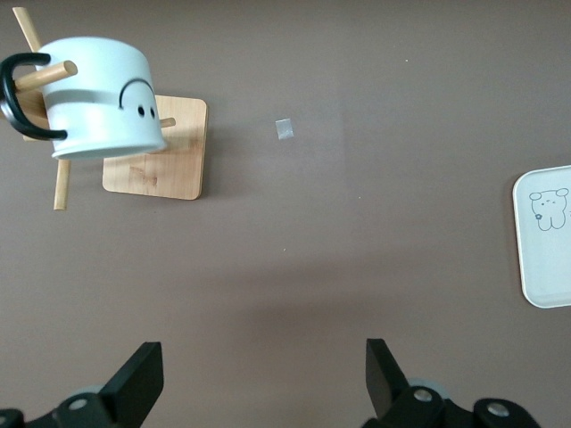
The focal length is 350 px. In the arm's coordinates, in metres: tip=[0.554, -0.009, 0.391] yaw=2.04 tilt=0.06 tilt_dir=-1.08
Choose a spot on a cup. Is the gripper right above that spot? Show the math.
Cup: pixel (102, 109)
Spot straight below the gripper: (296, 234)
Offset right in the image ≈ -0.142 m
Offset up in the image ≈ 0.142 m
Image right, in the arm's axes = (cos(yaw), sin(yaw)) = (cos(2.04), sin(2.04)) = (-0.452, 0.892)
Image up, in the arm's axes = (-sin(yaw), cos(yaw)) = (-0.892, -0.452)
Move = offset right × image right + offset up × image up = -0.142 × (-0.452, 0.892) + 0.142 × (-0.892, -0.452) = (-0.062, -0.191) m
New position = tip + move = (0.554, -0.009) + (-0.062, -0.191) = (0.492, -0.200) m
Distance to move = √((-0.062)² + (-0.191)²) = 0.201 m
Lined up (within 0.02 m)? 0.201 ≥ 0.02, so no
